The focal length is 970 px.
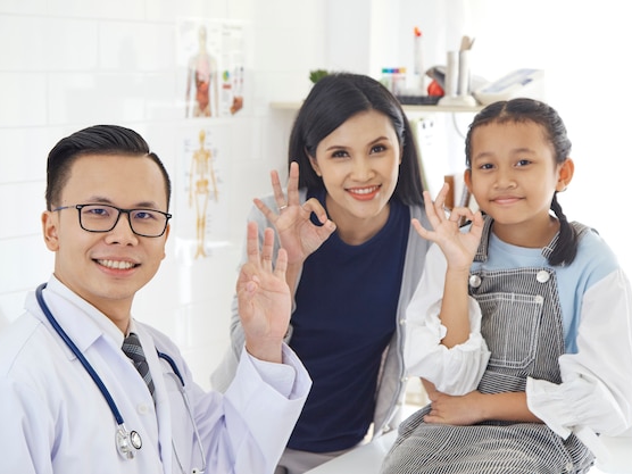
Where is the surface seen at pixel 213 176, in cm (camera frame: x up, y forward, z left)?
(21, 338, 36)

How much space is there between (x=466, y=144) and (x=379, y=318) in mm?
449

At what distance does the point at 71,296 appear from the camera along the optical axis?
139 centimetres

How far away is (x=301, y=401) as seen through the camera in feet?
5.45

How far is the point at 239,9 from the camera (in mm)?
3443

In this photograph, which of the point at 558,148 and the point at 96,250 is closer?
the point at 96,250

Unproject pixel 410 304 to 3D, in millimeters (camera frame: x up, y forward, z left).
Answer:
(-137, 1982, -194)

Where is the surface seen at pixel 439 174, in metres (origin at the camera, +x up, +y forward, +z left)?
(0.22, 3.40, -0.43)

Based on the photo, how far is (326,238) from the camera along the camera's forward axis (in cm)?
211

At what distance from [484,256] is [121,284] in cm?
83

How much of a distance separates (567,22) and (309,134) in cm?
180

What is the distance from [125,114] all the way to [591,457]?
1.77 metres

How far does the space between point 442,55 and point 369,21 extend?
1.04 ft

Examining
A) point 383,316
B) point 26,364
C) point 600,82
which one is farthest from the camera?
point 600,82

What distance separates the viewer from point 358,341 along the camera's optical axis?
2.22 m

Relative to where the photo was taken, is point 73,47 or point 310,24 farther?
point 310,24

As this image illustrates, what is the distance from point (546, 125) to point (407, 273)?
0.47 meters

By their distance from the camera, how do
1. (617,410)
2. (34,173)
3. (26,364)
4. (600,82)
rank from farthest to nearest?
(600,82)
(34,173)
(617,410)
(26,364)

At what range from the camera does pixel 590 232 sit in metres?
1.92

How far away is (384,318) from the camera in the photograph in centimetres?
220

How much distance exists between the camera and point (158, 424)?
1.45 meters

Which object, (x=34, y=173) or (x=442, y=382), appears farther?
(x=34, y=173)

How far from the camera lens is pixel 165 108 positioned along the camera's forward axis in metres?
3.13
